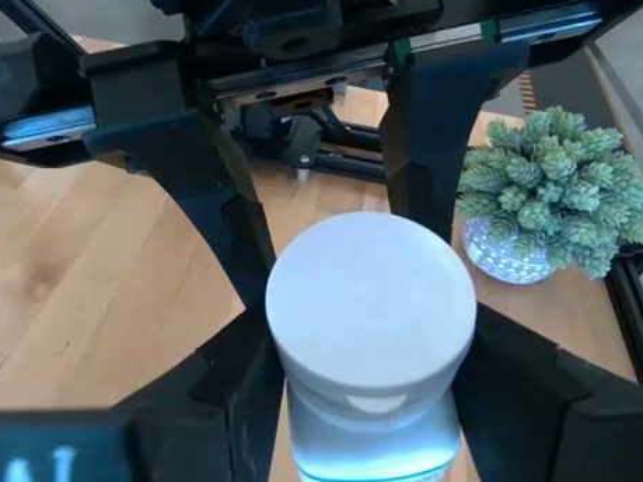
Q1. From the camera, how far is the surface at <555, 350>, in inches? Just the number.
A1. 2.9

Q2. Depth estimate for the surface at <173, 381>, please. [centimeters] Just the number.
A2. 6.4

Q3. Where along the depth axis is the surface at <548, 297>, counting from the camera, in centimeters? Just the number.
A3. 41.2

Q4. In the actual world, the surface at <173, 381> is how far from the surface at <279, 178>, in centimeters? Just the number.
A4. 42.3

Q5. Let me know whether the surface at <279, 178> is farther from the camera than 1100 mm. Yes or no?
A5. No.

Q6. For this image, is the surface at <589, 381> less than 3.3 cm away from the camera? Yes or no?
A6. No.

